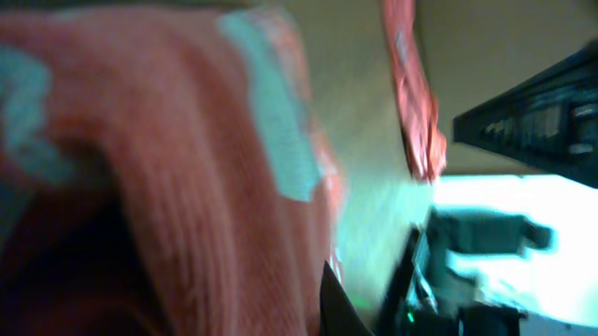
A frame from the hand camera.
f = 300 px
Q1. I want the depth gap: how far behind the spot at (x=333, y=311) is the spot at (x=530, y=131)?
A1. 11.2cm.

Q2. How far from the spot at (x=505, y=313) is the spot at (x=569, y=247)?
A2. 275.2cm.

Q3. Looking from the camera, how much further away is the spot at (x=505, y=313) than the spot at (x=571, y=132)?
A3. 19.1cm.

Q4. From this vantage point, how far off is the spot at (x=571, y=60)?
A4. 15.8cm.

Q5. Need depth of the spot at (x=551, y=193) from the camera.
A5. 224.2cm.

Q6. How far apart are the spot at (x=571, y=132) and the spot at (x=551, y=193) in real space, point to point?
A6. 271.1cm.

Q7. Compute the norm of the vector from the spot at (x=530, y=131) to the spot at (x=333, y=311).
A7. 17.8cm.

